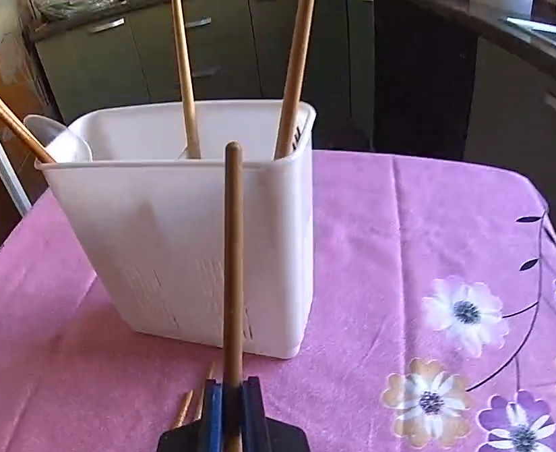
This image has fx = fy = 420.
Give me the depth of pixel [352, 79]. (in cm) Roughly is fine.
Maybe 178 centimetres.
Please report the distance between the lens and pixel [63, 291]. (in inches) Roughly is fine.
Somewhere near 13 inches.
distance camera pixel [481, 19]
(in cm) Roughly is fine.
The camera is 78 centimetres from pixel [481, 19].
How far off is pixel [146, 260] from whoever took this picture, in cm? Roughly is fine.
Around 23 centimetres.
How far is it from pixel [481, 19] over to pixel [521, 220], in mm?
My estimate is 653 millimetres.
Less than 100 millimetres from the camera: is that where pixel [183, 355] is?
No.
